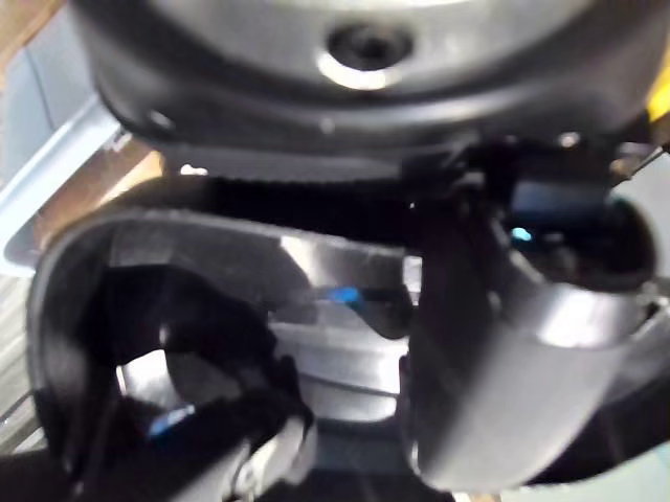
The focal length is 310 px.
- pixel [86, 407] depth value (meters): 0.10
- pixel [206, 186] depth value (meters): 0.07
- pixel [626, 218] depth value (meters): 0.04
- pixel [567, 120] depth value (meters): 0.04
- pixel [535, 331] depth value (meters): 0.04
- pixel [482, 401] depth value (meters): 0.05
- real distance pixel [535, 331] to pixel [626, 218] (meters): 0.02
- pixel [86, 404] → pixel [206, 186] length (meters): 0.08
